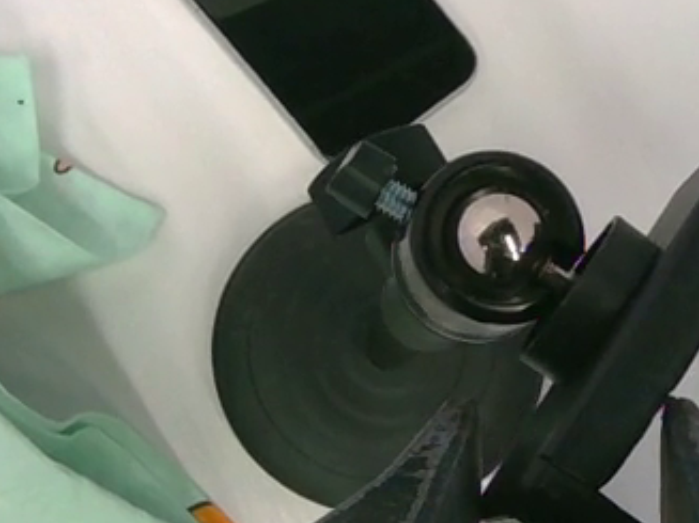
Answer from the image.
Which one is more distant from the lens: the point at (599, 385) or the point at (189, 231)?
The point at (189, 231).
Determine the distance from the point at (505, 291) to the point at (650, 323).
27 millimetres.
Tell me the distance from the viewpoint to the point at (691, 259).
129 millimetres.
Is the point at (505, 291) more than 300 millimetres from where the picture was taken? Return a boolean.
False
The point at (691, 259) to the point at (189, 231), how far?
231 millimetres.
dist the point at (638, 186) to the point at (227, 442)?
177 millimetres.
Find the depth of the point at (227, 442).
324 millimetres.
